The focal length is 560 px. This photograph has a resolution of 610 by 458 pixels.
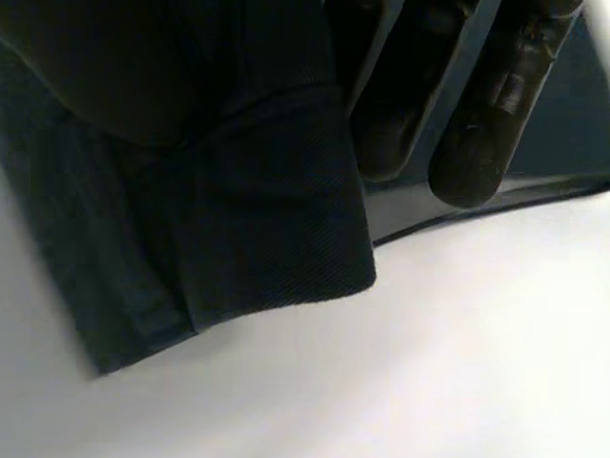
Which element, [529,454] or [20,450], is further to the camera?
[529,454]

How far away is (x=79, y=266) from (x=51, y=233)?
1.3 cm

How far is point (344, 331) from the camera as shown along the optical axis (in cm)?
21.0

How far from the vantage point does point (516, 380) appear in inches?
9.92

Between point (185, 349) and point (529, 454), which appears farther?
point (529, 454)

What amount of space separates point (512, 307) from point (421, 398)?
7.2 centimetres

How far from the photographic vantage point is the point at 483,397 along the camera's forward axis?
0.239 metres

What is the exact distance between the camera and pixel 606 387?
0.929ft

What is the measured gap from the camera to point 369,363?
21.3 centimetres

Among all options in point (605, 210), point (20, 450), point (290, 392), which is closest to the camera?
point (20, 450)

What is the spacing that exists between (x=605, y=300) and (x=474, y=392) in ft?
0.373

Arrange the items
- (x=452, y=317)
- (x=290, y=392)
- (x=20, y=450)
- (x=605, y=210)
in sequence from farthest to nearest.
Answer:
(x=605, y=210) → (x=452, y=317) → (x=290, y=392) → (x=20, y=450)

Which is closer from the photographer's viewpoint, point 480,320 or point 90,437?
point 90,437

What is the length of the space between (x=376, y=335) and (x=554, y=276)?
0.394 ft

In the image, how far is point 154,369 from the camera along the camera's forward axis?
17.1 centimetres

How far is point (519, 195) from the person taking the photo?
278 mm

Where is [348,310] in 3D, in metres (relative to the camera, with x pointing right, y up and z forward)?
(0.016, -0.031, 0.213)

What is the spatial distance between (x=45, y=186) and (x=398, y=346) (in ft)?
0.465

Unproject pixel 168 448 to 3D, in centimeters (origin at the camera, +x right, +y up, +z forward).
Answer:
(-4.0, -6.5, 16.8)

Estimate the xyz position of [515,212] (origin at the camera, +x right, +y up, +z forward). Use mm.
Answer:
(106, 9, 280)

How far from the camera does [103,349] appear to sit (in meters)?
0.163

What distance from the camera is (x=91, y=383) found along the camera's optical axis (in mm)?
161

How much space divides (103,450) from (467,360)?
0.150 metres
